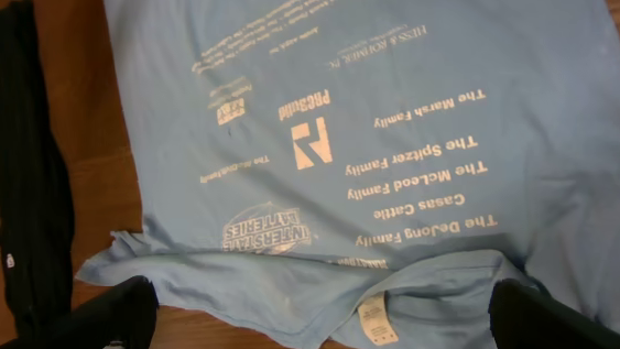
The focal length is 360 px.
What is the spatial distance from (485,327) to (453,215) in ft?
0.28

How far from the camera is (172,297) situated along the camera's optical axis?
0.43 meters

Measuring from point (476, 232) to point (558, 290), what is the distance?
0.06 m

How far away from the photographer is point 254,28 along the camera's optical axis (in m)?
0.35

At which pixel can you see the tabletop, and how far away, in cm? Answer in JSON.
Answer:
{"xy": [73, 167], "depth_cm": 53.3}

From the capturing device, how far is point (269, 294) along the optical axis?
14.00 inches

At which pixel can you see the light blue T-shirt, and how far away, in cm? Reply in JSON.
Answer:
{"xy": [415, 134], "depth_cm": 28.0}

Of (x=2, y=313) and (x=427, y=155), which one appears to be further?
(x=2, y=313)

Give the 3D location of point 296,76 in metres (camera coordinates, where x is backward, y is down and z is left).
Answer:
(-0.331, -0.091, 0.012)

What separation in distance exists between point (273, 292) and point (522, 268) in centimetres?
21.9

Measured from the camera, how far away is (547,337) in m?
0.07

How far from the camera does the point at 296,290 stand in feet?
1.11

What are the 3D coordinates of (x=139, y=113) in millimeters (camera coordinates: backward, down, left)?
(-448, -75, 212)

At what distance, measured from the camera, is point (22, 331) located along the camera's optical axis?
2.016 feet

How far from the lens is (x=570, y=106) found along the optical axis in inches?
8.92

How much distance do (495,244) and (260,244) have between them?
21.6 centimetres

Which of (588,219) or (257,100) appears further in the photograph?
(257,100)

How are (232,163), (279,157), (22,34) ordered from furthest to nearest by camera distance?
(22,34) → (232,163) → (279,157)

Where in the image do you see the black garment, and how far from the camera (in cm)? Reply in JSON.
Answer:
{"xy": [23, 178], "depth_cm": 58.4}

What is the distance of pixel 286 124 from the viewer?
1.115 ft
